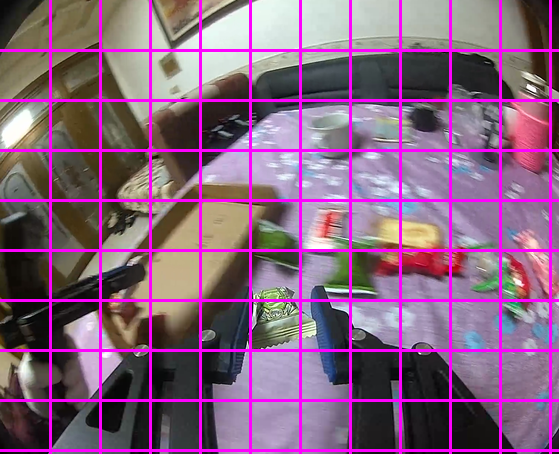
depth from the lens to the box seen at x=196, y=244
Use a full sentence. The distance between the lens and the box seen at x=196, y=244 is 337 mm.
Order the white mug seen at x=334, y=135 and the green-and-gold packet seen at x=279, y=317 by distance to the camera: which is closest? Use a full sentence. When the white mug seen at x=334, y=135 and the green-and-gold packet seen at x=279, y=317 are compared by distance to the camera, the closer is the green-and-gold packet.
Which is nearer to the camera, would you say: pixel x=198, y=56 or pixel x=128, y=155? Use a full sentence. Checking pixel x=198, y=56 against pixel x=128, y=155, the one with less depth is pixel x=198, y=56.
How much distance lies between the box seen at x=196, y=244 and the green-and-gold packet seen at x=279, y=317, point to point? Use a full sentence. Between the box seen at x=196, y=244 and the green-and-gold packet seen at x=279, y=317, the distance is 268 mm.
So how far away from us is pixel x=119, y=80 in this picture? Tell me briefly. The range from the camera to pixel x=119, y=80 is 2171 mm.
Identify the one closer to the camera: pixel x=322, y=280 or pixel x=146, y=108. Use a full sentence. Between pixel x=146, y=108 and pixel x=322, y=280, the nearer to the camera turns out to be pixel x=322, y=280.
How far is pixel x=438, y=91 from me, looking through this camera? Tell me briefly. Along the camera's viewing axis, pixel x=438, y=91 is 887 mm out.
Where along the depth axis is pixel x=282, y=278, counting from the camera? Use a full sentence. From where the picture was taken, pixel x=282, y=278 is about 250 mm away.
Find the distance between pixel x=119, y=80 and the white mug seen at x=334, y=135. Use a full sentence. The 3D distance between pixel x=119, y=80 and the white mug seen at x=334, y=135 comes to 3754 mm.
